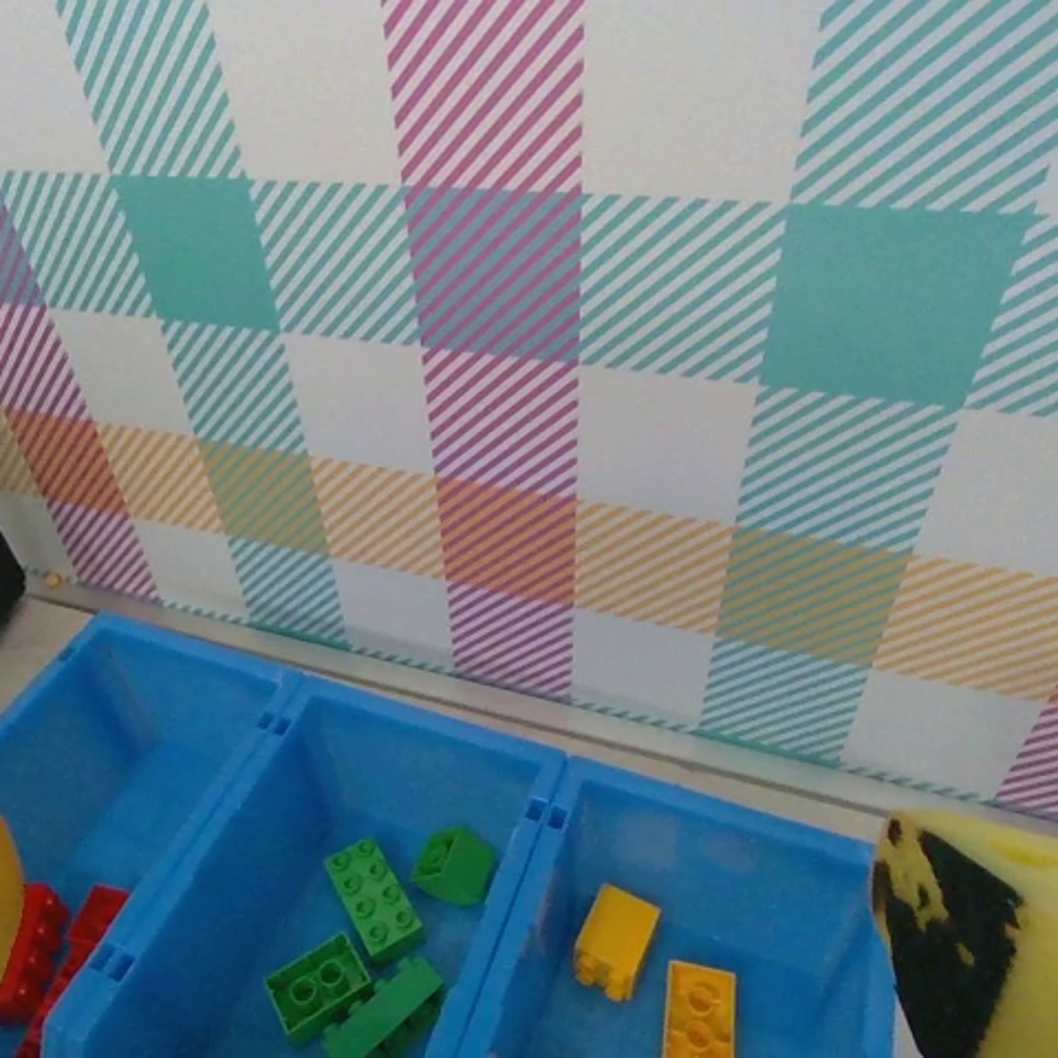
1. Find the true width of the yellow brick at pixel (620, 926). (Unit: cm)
about 3 cm
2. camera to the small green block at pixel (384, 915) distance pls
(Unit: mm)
about 472 mm
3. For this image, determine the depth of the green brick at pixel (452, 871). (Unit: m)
about 0.48 m
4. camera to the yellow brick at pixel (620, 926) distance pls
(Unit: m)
about 0.45 m
